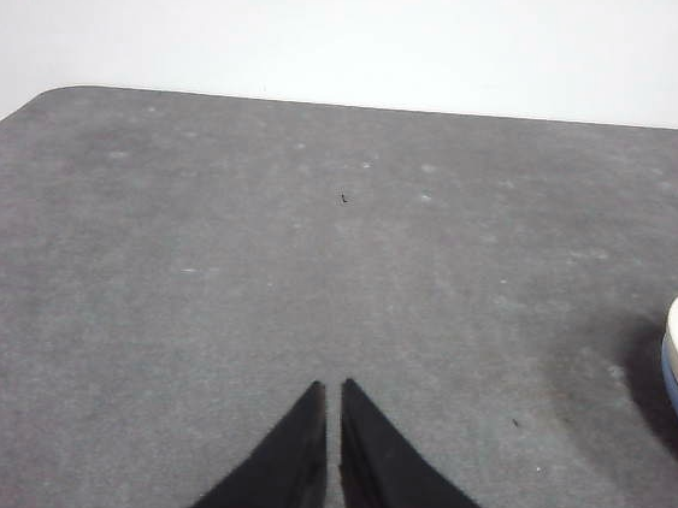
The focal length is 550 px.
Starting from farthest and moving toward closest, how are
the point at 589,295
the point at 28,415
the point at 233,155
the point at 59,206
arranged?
1. the point at 233,155
2. the point at 59,206
3. the point at 589,295
4. the point at 28,415

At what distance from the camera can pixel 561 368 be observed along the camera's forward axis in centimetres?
32.0

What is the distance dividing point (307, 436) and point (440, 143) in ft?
1.88

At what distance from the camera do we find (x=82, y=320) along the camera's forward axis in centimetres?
31.5

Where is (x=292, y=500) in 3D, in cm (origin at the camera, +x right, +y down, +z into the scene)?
(-0.7, 3.5, 7.7)

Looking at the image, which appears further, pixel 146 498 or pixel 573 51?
pixel 573 51

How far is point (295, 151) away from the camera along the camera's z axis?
1.872 ft

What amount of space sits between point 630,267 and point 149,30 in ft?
1.90

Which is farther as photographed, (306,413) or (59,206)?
(59,206)

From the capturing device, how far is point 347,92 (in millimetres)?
718

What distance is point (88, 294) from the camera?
13.25 inches

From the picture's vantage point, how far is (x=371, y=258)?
1.332 feet

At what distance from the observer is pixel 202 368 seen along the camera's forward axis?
0.955ft

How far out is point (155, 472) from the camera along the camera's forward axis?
0.24m

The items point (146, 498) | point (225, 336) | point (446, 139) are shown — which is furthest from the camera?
point (446, 139)

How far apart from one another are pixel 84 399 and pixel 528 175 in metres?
0.47

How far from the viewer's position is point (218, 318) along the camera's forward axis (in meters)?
0.33

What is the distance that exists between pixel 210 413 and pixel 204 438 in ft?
0.05

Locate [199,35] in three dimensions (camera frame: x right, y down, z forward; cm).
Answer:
(-16.8, -26.4, 66.7)

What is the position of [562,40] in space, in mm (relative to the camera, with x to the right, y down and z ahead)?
(284, -271, 706)

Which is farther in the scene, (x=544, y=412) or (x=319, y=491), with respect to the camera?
(x=544, y=412)

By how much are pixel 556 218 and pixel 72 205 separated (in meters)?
0.41
